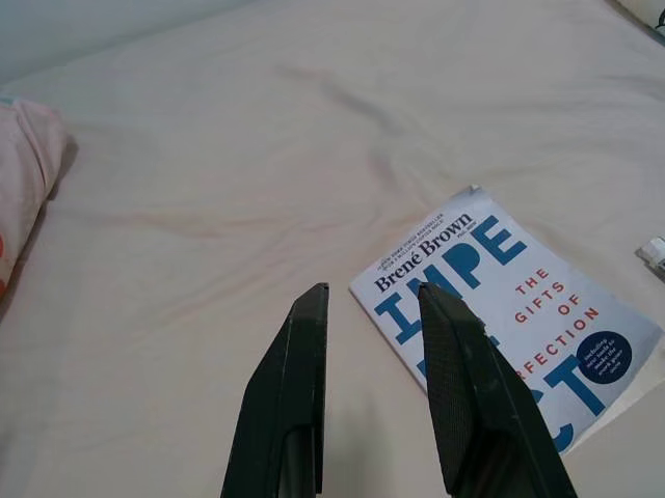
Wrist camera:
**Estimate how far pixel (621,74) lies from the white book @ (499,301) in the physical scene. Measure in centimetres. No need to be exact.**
That's roughly 32 centimetres.

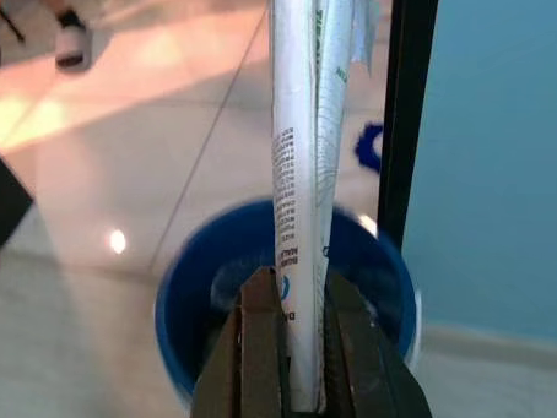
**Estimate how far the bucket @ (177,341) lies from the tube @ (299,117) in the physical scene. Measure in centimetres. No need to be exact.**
That's roughly 49 centimetres.

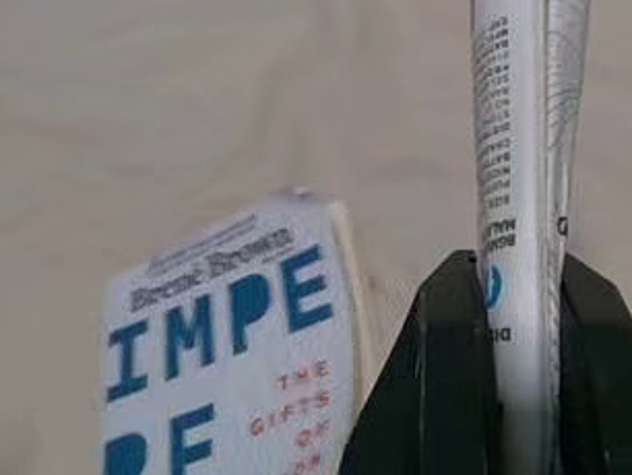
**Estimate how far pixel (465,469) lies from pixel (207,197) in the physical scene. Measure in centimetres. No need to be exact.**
That's roughly 43 centimetres.

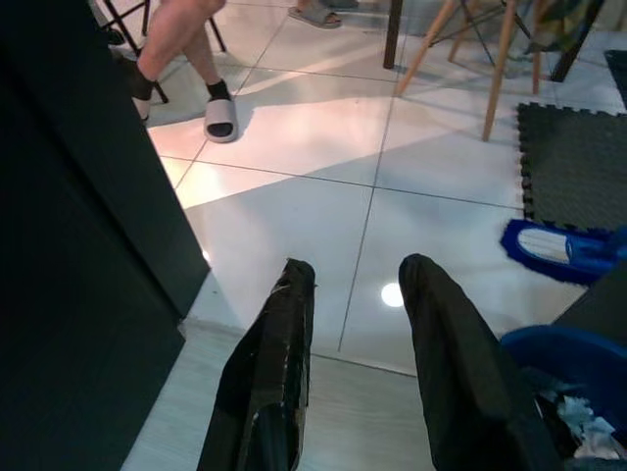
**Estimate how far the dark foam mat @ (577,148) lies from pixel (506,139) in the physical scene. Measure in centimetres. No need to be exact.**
That's roughly 19 centimetres.

